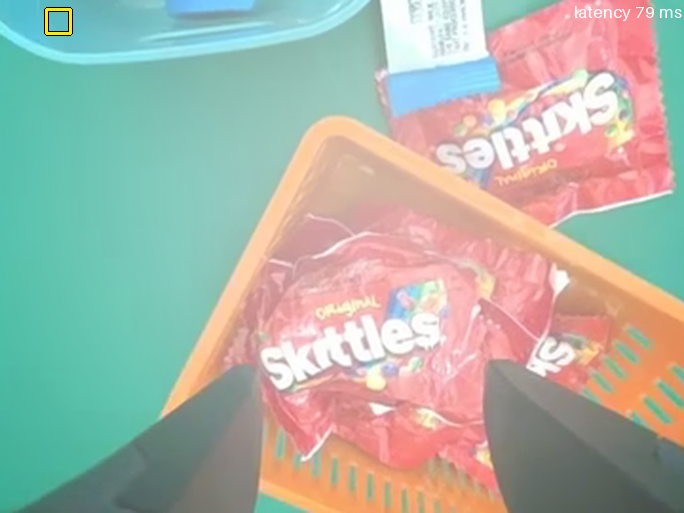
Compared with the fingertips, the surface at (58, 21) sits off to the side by 3.0in to the left.
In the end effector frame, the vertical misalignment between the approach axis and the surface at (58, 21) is 2.6in up.
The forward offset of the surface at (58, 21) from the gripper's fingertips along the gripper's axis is 3.0in.
